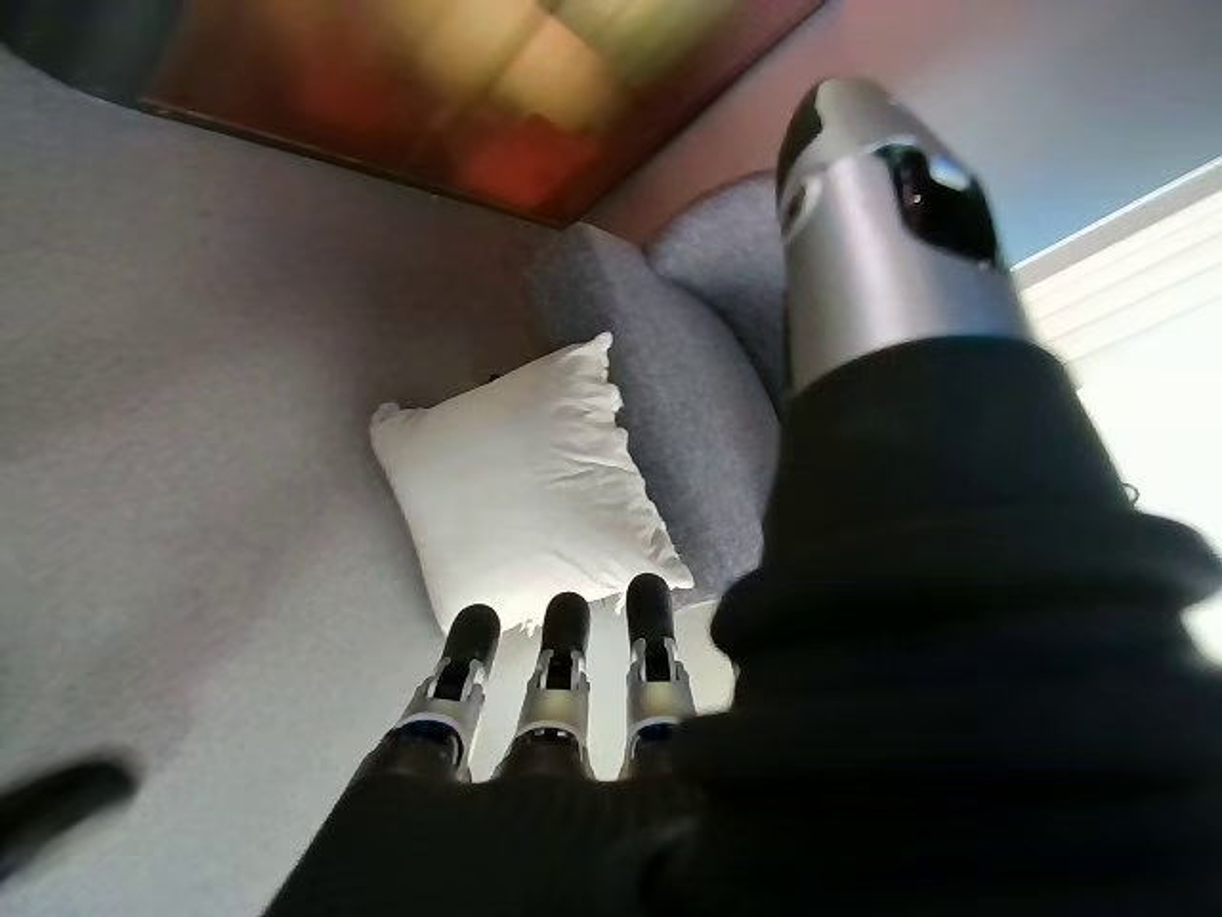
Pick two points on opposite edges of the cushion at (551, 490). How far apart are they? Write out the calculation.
Actual size ≈ 33.5 cm
Edges: (413, 537), (632, 463)
Size in pixels = sqrt((632 - 413)^2 + (537 - 463)^2) = 231 px
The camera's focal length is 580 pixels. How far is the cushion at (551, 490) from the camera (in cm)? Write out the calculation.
Distance from the camera = focal length * actual size / size in pixels = 580 * 33.5 / 231 = 84.1 cm
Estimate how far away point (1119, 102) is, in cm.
116.2
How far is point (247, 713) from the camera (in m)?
0.67
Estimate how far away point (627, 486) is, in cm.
82.2
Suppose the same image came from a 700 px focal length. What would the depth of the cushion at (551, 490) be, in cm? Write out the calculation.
Distance from the camera = focal length * actual size / size in pixels = 700 * 33.5 / 231 = 101.5 cm
